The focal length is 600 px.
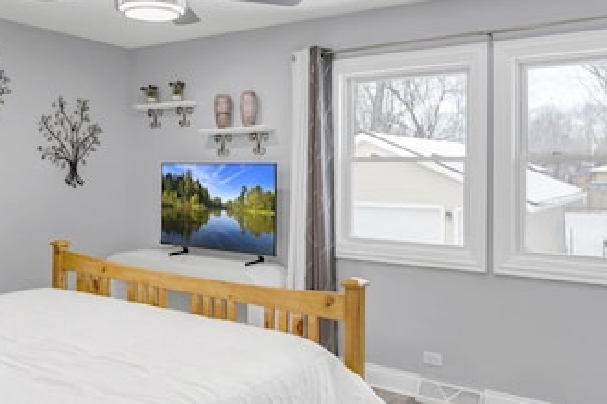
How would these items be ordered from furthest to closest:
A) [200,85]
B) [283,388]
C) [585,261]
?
[200,85]
[585,261]
[283,388]

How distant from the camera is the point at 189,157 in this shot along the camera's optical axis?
489 centimetres

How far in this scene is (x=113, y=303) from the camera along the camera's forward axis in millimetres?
2964

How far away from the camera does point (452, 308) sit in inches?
150

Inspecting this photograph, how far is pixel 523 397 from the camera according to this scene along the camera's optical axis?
11.8ft

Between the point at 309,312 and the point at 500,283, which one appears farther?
the point at 500,283

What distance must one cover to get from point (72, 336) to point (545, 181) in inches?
106

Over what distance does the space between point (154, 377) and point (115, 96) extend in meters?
3.64

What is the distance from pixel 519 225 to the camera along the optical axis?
362 cm

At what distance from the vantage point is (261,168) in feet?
14.4

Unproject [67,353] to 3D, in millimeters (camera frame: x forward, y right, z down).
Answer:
(2206, -873, 554)

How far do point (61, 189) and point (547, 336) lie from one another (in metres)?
3.59

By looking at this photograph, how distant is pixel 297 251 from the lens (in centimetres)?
420

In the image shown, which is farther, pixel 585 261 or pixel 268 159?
pixel 268 159

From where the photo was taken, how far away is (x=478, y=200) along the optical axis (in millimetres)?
3703

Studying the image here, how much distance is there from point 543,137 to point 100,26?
126 inches

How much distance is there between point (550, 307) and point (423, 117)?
4.53ft

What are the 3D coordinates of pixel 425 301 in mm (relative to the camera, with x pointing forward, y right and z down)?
(3900, 761, 622)

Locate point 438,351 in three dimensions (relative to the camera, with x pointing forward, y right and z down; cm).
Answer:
(385, 83, 92)

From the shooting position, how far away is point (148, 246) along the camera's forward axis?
5160 millimetres

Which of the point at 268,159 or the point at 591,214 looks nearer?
the point at 591,214

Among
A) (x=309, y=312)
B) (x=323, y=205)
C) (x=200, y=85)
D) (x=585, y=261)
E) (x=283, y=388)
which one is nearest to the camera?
(x=283, y=388)

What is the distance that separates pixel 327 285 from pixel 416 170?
96cm
